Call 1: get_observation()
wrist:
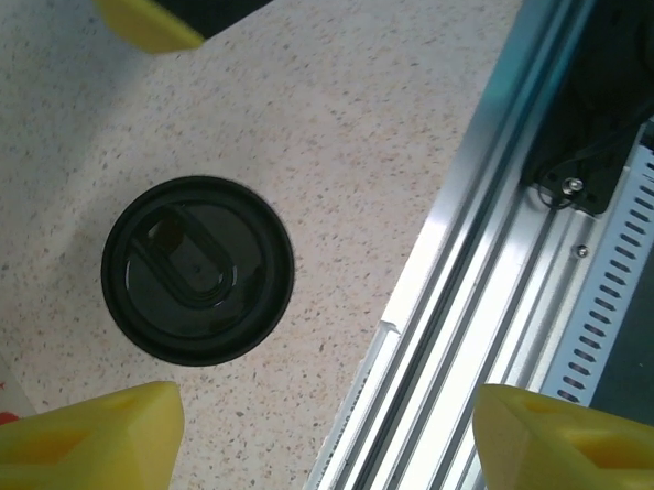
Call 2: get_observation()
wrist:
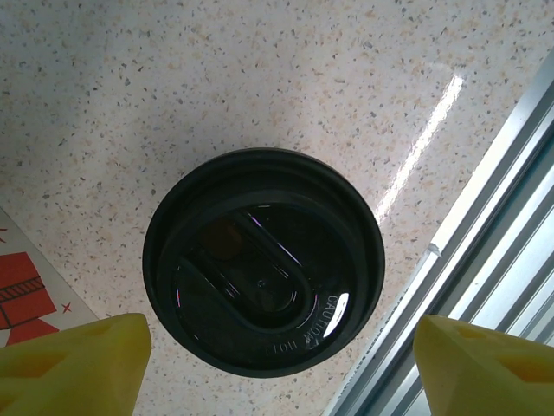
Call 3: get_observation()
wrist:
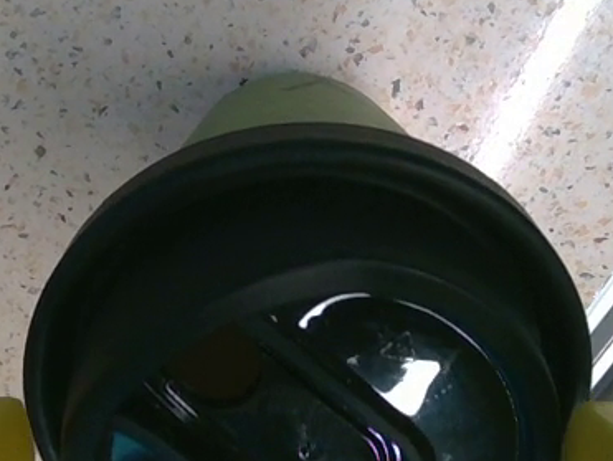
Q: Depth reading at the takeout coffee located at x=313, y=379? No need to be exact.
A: Around 9cm
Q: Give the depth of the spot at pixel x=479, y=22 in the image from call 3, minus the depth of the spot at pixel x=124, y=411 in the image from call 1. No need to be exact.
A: 11cm
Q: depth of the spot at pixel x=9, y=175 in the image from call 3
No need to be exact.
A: Around 20cm
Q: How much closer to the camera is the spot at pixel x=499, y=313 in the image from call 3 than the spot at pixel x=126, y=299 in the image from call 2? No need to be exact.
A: 17cm
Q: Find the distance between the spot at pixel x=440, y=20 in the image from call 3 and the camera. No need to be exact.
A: Around 18cm
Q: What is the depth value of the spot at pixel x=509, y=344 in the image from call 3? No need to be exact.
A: Around 8cm
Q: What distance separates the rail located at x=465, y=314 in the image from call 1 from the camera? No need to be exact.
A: Around 32cm
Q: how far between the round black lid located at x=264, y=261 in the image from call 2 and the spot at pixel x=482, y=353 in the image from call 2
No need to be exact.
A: Around 6cm
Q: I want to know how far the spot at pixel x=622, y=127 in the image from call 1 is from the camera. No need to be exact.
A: Around 32cm
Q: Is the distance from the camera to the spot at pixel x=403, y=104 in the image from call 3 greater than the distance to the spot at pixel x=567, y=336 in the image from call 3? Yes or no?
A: Yes
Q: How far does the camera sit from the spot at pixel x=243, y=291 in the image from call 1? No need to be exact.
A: Around 19cm
